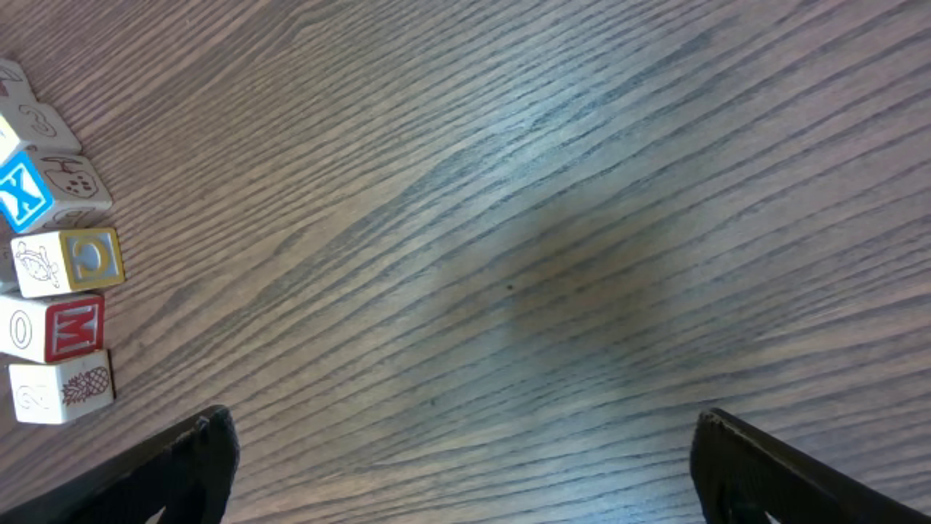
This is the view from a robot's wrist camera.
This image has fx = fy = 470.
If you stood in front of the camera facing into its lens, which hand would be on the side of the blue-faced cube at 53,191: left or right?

Right

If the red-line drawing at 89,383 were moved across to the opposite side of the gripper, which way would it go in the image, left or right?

Right

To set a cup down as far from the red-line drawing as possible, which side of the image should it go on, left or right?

Right

